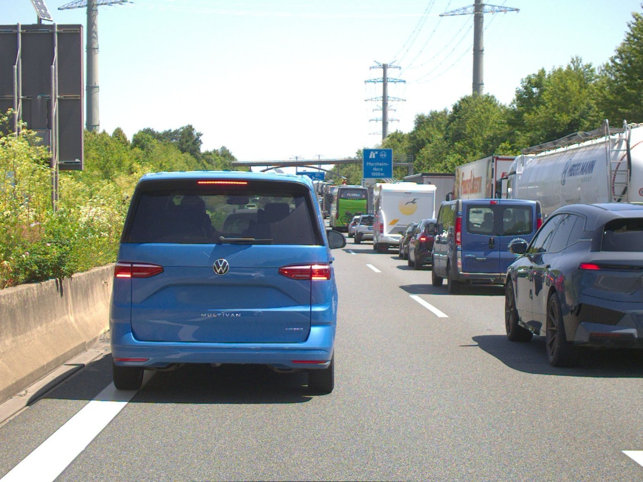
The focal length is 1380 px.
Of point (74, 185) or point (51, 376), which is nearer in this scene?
point (51, 376)

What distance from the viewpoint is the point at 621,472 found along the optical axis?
832 cm

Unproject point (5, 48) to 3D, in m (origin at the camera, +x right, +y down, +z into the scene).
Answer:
(-4.53, -2.73, 19.63)

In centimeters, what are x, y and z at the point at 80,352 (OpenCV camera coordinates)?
(-256, 118, 1459)

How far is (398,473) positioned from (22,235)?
6.22m

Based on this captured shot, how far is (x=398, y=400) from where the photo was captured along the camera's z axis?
37.5ft

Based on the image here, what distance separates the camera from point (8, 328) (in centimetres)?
1201

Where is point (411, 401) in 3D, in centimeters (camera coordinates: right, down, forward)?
(75, 133, 1150)

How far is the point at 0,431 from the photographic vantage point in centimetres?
1007

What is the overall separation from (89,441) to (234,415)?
61.3 inches

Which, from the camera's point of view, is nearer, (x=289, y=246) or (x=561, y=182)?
(x=289, y=246)

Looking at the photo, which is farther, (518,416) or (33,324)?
(33,324)

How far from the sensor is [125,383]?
11.1m

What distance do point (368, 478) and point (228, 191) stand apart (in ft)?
11.8

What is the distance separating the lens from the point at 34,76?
64.9 feet

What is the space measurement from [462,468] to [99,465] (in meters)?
2.22

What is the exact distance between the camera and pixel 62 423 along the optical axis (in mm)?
10002

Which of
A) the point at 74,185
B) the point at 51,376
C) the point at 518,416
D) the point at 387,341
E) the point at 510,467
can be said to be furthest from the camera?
the point at 74,185

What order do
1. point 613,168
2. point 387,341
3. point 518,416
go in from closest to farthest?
point 518,416 < point 387,341 < point 613,168

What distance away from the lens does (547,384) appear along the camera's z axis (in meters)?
12.8

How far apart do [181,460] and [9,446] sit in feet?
4.04

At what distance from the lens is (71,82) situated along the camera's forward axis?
1978cm

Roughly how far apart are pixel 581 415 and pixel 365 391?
2.12 meters
